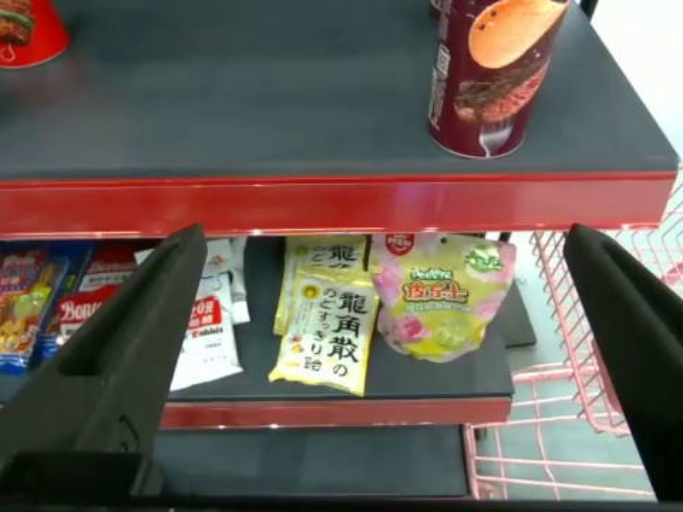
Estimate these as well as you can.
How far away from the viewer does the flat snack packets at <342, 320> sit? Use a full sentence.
The distance between the lens and the flat snack packets at <342, 320> is 68.0 centimetres.
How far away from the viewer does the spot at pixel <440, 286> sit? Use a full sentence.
The distance between the lens and the spot at pixel <440, 286> is 57.6 centimetres.
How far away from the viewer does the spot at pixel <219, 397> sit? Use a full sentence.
The distance between the lens and the spot at pixel <219, 397> is 64.5 centimetres.
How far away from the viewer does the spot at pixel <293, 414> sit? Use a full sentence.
The distance between the lens and the spot at pixel <293, 414> is 65.2 centimetres.
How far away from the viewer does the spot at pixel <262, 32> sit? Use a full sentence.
The distance between the lens and the spot at pixel <262, 32> is 42.8 centimetres.
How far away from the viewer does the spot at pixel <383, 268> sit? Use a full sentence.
The distance between the lens and the spot at pixel <383, 268> is 58.2 centimetres.
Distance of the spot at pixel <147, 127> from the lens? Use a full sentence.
The camera sees the spot at pixel <147, 127> at a depth of 33.7 centimetres.
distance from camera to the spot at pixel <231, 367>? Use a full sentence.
From the lens, the spot at pixel <231, 367> is about 65.8 centimetres away.
